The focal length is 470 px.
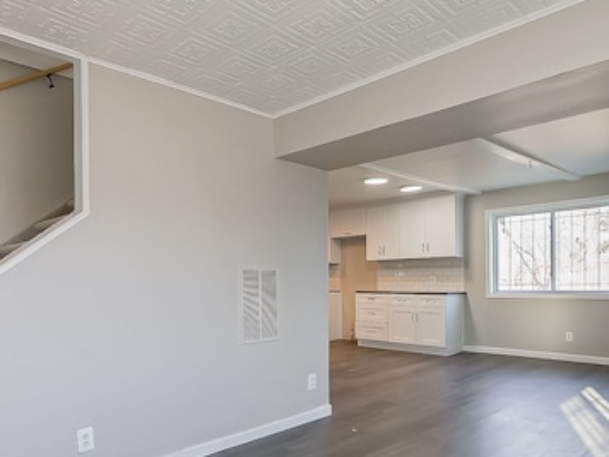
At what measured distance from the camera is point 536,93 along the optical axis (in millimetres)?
2680

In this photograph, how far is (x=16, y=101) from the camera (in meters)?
3.26

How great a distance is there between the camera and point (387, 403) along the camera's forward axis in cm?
438

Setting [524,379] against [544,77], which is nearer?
[544,77]

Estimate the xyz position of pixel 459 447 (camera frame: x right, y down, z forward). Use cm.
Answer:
(107, 154, 319)

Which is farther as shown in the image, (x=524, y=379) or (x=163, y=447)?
(x=524, y=379)

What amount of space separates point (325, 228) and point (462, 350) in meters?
4.46

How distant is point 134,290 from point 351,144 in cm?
180

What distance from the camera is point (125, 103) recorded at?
2.84 metres

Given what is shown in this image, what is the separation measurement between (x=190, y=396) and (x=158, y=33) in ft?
7.04

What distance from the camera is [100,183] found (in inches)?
104

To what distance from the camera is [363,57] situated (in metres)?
2.90

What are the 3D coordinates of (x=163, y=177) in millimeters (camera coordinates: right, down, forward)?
(-912, -308, 2978)

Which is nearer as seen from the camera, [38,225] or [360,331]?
[38,225]

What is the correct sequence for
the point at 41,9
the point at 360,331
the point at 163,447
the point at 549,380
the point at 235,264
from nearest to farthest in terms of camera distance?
1. the point at 41,9
2. the point at 163,447
3. the point at 235,264
4. the point at 549,380
5. the point at 360,331

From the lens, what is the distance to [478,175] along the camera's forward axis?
6.37m

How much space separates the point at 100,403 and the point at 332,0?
2.41 metres

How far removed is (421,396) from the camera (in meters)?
4.64

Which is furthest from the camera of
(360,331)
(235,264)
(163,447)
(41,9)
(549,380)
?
(360,331)

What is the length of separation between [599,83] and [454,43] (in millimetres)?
736

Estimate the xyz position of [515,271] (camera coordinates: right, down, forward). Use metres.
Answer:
(3.14, 0.72, 7.40)

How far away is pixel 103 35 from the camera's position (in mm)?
2503

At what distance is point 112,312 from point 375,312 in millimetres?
5855
